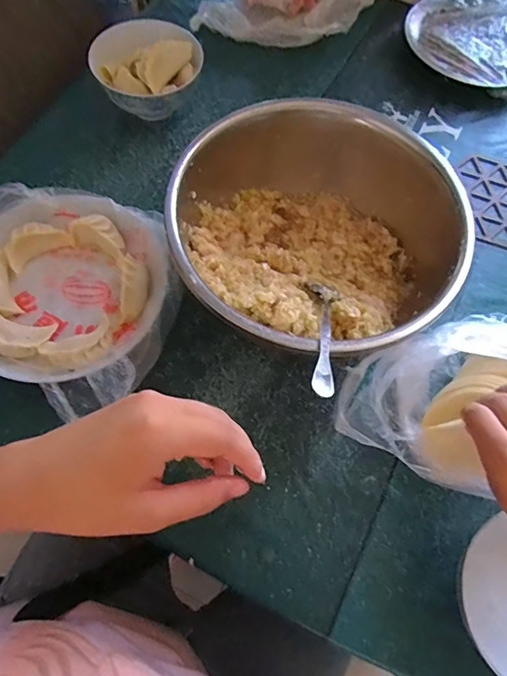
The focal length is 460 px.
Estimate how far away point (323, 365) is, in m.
0.345
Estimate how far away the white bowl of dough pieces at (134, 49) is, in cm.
54.1
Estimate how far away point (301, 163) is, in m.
0.382
